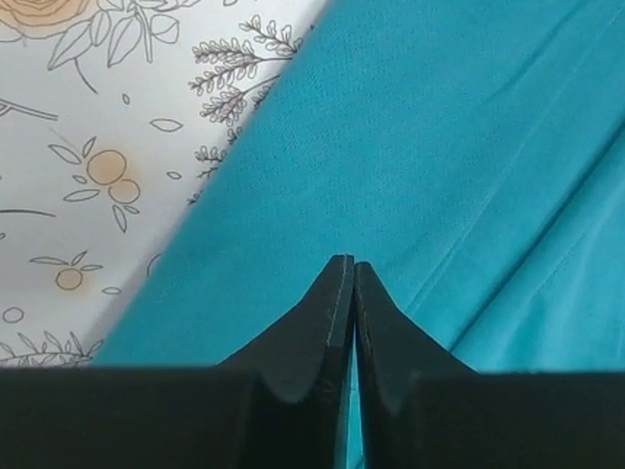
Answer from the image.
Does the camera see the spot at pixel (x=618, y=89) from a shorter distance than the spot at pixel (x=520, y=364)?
Yes.
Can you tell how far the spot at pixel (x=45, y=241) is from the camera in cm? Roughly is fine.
Roughly 20 centimetres.
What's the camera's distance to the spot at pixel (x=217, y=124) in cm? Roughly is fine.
Roughly 20 centimetres.
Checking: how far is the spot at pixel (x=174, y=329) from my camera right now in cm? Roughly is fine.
Roughly 22 centimetres.
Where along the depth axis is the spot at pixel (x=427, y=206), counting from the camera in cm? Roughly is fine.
Roughly 22 centimetres.
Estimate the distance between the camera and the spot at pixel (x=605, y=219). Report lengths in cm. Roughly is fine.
Roughly 24 centimetres.
